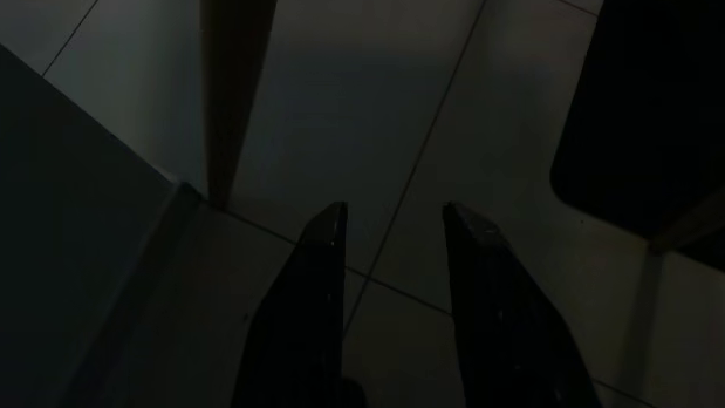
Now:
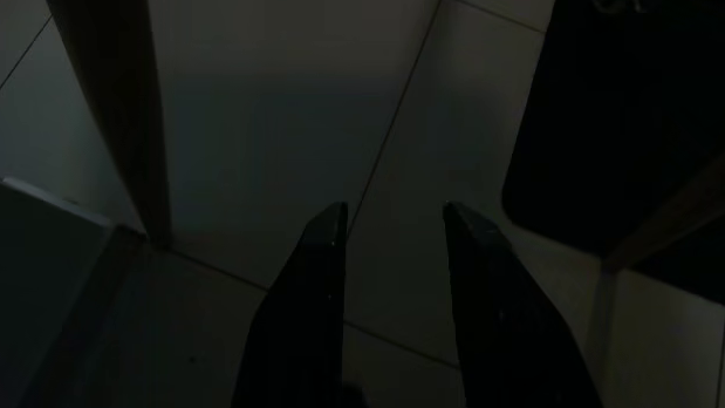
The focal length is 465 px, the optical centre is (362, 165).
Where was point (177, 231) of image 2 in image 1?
[232, 194]
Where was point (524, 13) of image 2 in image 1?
out of view
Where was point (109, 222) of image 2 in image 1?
[175, 178]
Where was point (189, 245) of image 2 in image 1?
[243, 208]
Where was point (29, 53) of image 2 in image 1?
[90, 15]
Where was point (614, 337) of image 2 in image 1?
[658, 318]
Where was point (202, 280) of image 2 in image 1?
[255, 242]
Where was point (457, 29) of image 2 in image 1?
[510, 8]
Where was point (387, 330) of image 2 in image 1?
[434, 299]
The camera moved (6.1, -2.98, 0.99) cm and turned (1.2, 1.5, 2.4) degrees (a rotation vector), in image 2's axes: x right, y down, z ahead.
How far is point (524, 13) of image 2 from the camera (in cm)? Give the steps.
In image 1: out of view, so can't triangulate
Depth ≈ 84.0 cm
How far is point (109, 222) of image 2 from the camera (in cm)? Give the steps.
In image 1: (175, 178)
Lens distortion: small
Corrected for the turn = (175, 178) rotated by (-1.2, -1.5, -2.4) degrees = (161, 196)
Parallax in x = 161 - 109 = 52 px
Pixels from centre = 161 - 362 = -201 px
Depth = (focal length × move right - pixels from centre × move ahead) / parallax = (465 × 6.1 - (-201) × 0.99) / 52 = (2836.5 - (-198.99)) / 52 = 3035.49 / 52 = 58.4 cm
